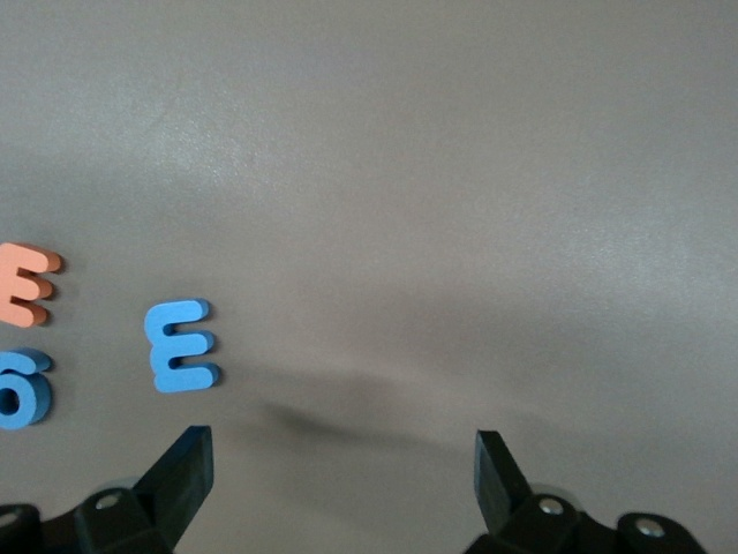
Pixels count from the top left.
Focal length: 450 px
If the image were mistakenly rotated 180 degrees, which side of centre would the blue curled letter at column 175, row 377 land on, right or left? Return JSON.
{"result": "right"}

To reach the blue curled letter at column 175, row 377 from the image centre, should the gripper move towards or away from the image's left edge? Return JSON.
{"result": "towards"}

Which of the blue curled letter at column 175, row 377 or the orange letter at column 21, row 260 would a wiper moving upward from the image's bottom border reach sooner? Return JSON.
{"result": "the blue curled letter"}

